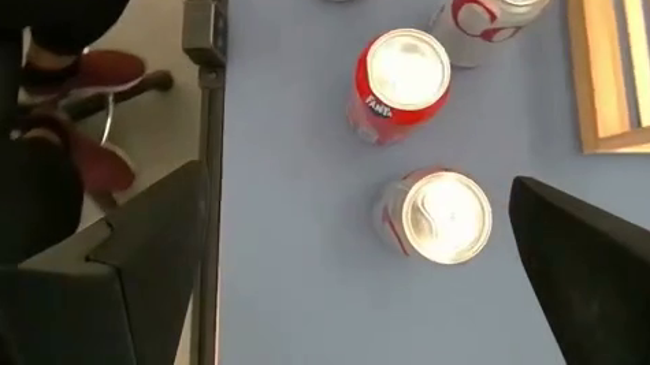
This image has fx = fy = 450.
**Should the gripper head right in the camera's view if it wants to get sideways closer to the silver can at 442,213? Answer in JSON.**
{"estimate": "yes"}

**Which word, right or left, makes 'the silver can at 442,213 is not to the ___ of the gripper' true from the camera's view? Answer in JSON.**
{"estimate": "left"}

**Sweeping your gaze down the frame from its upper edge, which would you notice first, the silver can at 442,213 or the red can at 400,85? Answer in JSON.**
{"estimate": "the red can"}

